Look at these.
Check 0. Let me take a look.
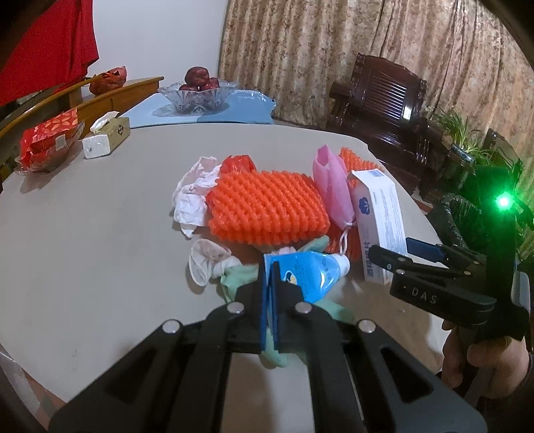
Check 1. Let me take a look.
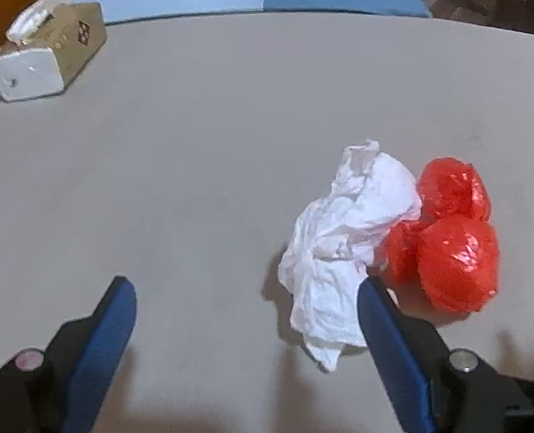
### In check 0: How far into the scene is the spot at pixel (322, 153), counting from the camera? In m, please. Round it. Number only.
0.19

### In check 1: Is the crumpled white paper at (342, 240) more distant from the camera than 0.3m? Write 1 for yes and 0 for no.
0

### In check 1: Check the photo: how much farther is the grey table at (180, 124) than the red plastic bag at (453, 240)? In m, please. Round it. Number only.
0.13

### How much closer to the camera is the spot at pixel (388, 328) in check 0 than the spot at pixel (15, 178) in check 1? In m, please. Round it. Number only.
0.10

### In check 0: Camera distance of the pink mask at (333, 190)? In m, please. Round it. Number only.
0.19

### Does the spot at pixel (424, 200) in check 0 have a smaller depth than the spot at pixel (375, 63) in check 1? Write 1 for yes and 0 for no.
0

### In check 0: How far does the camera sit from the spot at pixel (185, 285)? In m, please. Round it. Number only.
0.18

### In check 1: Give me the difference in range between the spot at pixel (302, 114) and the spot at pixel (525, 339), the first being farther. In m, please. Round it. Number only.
0.12

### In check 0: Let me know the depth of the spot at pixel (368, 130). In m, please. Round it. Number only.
1.21

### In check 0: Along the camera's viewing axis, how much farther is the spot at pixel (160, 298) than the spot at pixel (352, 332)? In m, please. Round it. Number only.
0.10

